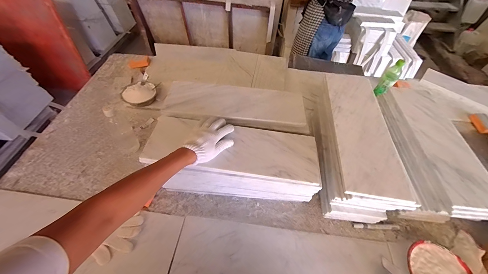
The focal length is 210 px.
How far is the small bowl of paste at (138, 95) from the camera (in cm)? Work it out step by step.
Endpoints: (120, 94), (156, 94)
True span ≈ 15.5 cm
Apparent span = 156 - 120 = 36 px
Distance from the camera = focal length · true span / apparent span = 210 · 15.5 / 36 = 90.4 cm
